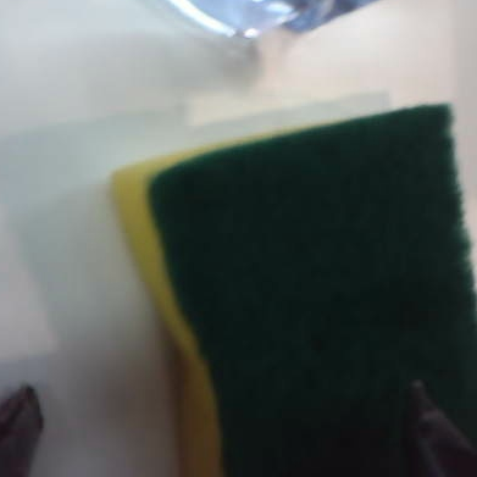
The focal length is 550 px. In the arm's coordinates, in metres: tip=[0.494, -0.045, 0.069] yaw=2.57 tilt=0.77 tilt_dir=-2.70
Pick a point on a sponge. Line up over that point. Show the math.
Sponge: pixel (301, 256)
Spot straight below the gripper: (215, 405)
Offset right in the image ≈ 0.014 m
Offset up in the image ≈ 0.026 m
Image right, in the arm's axes = (cos(yaw), sin(yaw)) = (cos(2.57), sin(2.57)) = (-0.841, 0.541)
Image up, in the arm's axes = (-sin(yaw), cos(yaw)) = (-0.541, -0.841)
Move = offset right × image right + offset up × image up = 0.014 × (-0.841, 0.541) + 0.026 × (-0.541, -0.841) = (-0.026, -0.014) m
Target = tip + move = (0.494, -0.045) + (-0.026, -0.014) = (0.468, -0.059) m
Length of the move = √((-0.026)² + (-0.014)²) = 0.030 m
Lined up before moving (within 0.02 m)? 0.030 ≥ 0.02, so no
